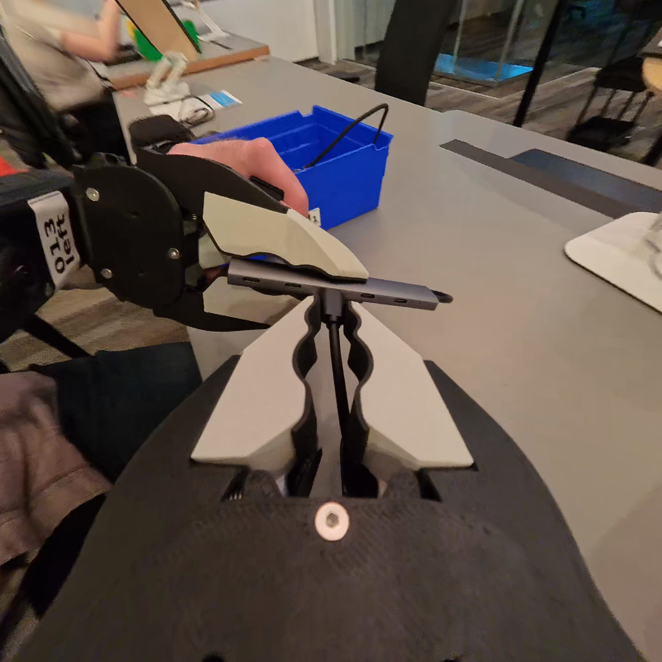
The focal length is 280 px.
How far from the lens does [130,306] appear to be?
1377 millimetres

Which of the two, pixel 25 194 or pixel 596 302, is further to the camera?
pixel 596 302

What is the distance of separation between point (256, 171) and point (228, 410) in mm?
148

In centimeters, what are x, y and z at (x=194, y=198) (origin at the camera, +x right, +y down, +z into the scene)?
(-6.8, -6.6, 13.8)

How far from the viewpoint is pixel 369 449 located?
0.231 ft

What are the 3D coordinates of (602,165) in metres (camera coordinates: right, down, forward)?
(0.465, -0.283, 0.476)

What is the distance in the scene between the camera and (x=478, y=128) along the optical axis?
620 mm

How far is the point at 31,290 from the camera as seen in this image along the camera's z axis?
4.19 inches

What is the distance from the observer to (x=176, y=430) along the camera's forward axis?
0.070m

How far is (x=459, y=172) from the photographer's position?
1.660ft

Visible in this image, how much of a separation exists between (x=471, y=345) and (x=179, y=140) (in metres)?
0.888

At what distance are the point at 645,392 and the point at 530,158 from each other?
47.3 cm

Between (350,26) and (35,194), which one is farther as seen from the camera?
(350,26)

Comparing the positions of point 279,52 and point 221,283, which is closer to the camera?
point 221,283

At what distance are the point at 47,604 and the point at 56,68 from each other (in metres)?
2.148

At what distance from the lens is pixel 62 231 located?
130 millimetres

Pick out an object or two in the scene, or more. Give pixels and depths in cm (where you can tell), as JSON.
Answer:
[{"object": "black cable", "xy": [345, 131]}, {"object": "slim grey hub", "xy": [394, 292], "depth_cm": 16.3}, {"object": "blue bin", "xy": [343, 179], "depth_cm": 37.6}, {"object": "grey table", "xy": [519, 376], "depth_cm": 26.3}, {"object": "black usb-c plug", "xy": [331, 302], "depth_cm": 14.5}]

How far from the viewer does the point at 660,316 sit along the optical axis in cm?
28.8
